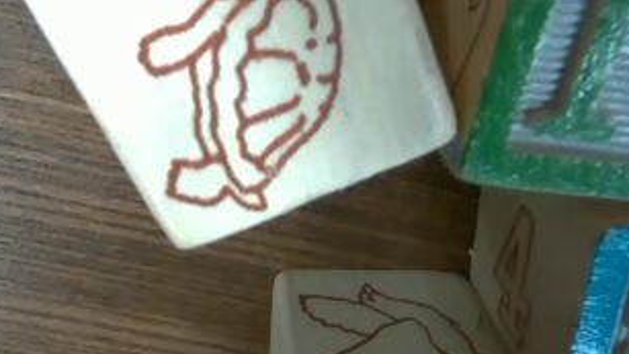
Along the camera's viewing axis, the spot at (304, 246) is 10.2 cm out.
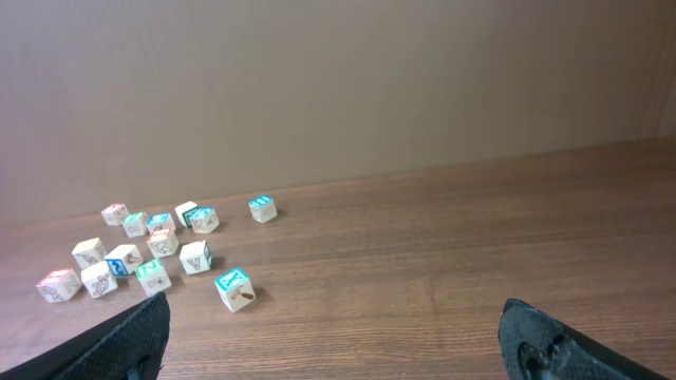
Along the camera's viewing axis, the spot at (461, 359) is 27.5 cm out.
